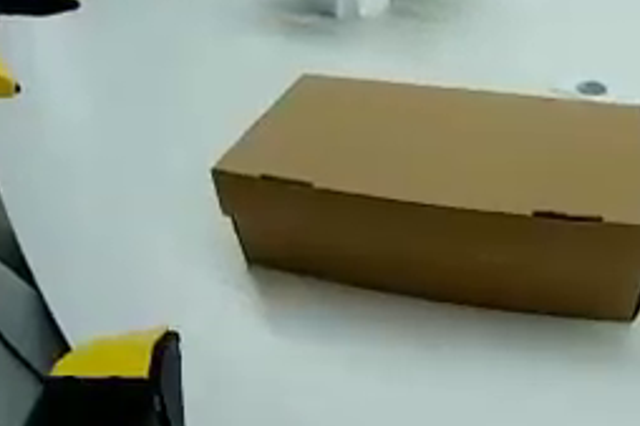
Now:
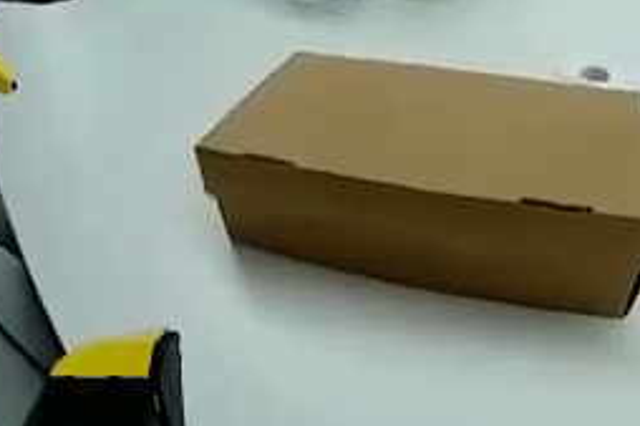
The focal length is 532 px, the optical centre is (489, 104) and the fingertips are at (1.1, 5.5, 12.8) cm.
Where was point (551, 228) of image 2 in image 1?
[560, 238]
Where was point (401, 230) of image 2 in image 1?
[416, 245]
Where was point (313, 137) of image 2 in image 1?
[327, 157]
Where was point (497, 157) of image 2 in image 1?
[505, 172]
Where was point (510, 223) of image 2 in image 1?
[521, 234]
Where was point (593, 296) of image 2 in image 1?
[601, 301]
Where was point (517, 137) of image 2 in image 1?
[525, 153]
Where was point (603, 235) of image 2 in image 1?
[611, 243]
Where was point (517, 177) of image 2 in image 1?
[528, 191]
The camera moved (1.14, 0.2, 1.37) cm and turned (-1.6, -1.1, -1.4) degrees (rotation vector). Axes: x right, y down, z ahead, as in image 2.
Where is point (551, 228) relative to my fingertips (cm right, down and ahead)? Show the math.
Same point in image 1: (560, 238)
Lens distortion: too large to triangulate
Depth ≈ 28.7 cm
Right of the camera ≈ 3.4 cm
Down from the camera ≈ 6.9 cm
From the fingertips = (right, down, depth) − fingertips = (3.4, 6.9, 28.7) − (1.1, 5.5, 12.8) = (2.3, 1.4, 15.9) cm
Between the fingers? no
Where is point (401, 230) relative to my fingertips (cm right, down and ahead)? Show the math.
Same point in image 1: (416, 245)
Lens distortion: small
Without the rotation = (416, 245) rotated by (1.6, 1.1, 1.4) degrees = (424, 227)
Parallax in x = 424 − 401 = 23 px
Pixels from centre = 424 − 489 = -65 px
Depth = (focal length × move right − pixels from centre × move ahead) / parallax = (532 × 1.14 − (-65) × 1.37) / 23 = (606.48 − (-89.05)) / 23 = 695.53 / 23 = 30.2 cm
Right of the camera ≈ -5.1 cm
Down from the camera ≈ 7.4 cm
From the fingertips = (right, down, depth) − fingertips = (-5.1, 7.4, 30.2) − (1.1, 5.5, 12.8) = (-6.2, 1.9, 17.4) cm
Between the fingers? no
